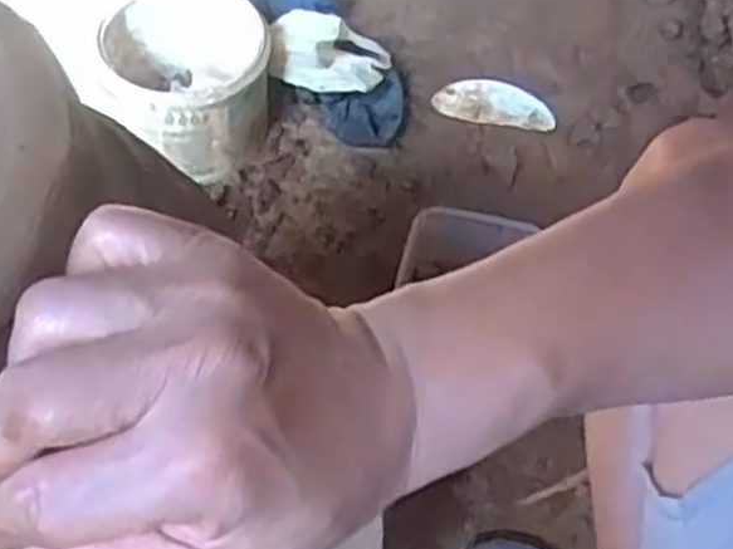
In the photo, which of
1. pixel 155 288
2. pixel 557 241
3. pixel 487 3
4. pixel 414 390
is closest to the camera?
pixel 155 288

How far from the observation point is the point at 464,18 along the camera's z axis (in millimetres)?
1156

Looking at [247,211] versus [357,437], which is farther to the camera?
[247,211]

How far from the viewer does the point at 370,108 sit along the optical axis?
3.379ft

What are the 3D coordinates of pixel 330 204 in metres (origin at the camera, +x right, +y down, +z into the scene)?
(-0.039, -0.075, 1.000)

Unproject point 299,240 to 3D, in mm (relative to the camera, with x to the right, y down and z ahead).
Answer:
(-70, -36, 981)

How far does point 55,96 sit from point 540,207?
78.1 cm

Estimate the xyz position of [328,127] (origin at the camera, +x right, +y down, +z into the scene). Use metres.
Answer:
(-0.042, -0.164, 1.036)

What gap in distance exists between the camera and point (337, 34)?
967mm

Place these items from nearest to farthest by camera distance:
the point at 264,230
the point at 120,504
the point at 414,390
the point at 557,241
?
the point at 120,504 < the point at 414,390 < the point at 557,241 < the point at 264,230

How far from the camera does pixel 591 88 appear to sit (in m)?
1.092

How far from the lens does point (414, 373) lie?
0.971 ft

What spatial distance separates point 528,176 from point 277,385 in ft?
2.698

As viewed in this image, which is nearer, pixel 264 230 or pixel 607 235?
pixel 607 235

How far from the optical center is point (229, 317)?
9.92 inches

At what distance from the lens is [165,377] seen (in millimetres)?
240

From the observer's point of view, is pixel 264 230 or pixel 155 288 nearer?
pixel 155 288

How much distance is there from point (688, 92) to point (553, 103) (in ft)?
0.492

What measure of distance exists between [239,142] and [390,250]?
0.192 m

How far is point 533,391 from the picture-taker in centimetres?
30.6

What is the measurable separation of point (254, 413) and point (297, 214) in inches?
29.87

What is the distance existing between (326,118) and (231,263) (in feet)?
2.559

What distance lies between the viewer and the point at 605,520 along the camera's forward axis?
0.588m
